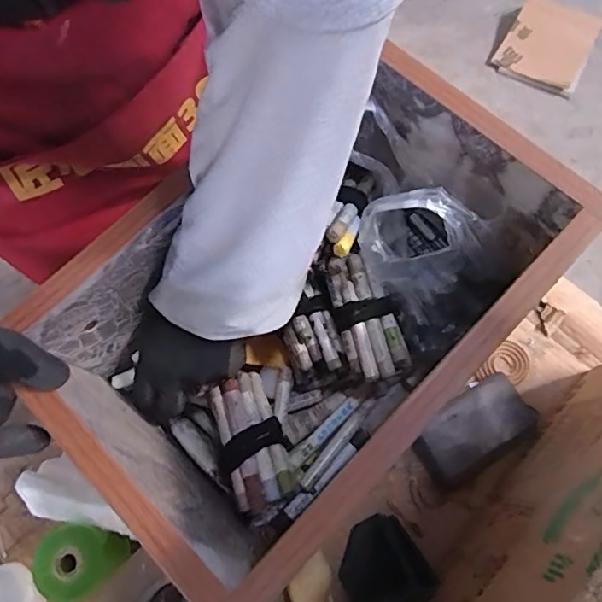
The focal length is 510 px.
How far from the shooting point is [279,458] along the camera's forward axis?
403 mm

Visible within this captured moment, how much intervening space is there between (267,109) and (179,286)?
0.153 metres

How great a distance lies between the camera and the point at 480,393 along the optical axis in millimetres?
463

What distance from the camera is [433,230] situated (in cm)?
45.5

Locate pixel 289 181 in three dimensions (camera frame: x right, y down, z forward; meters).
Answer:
(-0.006, -0.064, 0.271)

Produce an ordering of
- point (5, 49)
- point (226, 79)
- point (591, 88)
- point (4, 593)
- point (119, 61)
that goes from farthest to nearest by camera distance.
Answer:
point (591, 88) > point (4, 593) > point (119, 61) > point (5, 49) > point (226, 79)

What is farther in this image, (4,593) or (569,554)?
(4,593)

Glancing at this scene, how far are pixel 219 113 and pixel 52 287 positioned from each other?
16.3cm

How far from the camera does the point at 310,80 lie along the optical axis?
0.233 metres

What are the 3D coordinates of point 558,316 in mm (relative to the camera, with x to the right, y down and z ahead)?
(257, 15, 500)

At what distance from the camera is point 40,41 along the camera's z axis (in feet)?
1.064

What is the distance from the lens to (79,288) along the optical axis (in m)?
0.335

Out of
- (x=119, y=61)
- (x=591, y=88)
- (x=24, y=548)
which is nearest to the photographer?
(x=119, y=61)

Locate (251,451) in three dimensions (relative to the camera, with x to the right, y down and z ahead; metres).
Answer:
(-0.039, 0.119, 0.399)

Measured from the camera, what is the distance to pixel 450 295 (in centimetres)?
43.6

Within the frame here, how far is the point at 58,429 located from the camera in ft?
0.983

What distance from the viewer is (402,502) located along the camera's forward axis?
0.463m

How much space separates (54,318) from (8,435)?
7.6cm

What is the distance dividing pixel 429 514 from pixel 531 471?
10.3cm

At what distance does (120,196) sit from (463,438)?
40.5 centimetres

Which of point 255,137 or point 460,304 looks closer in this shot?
point 255,137

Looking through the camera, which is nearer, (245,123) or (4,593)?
(245,123)

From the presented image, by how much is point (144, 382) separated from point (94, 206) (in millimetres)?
199
